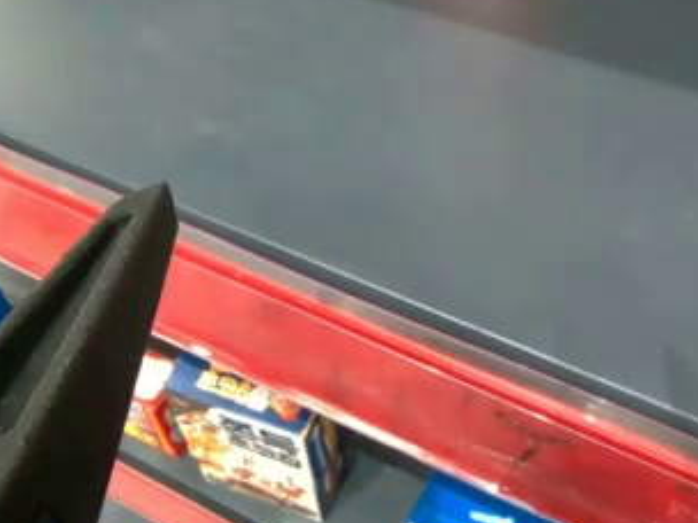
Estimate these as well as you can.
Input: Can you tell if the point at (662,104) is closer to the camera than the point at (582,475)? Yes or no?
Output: No.
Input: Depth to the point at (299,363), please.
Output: The camera sees the point at (299,363) at a depth of 23.5 cm.
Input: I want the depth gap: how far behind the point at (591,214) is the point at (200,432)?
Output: The point at (200,432) is more remote from the camera than the point at (591,214) by 25.6 cm.
